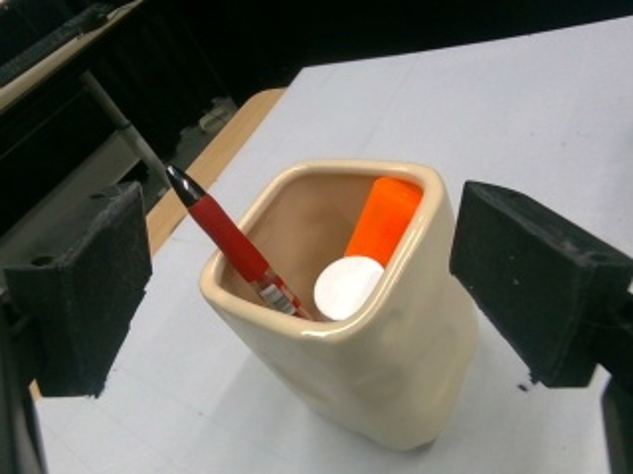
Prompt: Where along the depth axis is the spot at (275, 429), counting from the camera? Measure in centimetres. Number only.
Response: 23.2

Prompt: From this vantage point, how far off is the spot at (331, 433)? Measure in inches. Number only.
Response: 8.7

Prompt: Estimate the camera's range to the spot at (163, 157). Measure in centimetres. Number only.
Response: 208.5

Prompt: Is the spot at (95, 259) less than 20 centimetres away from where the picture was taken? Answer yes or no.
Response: Yes

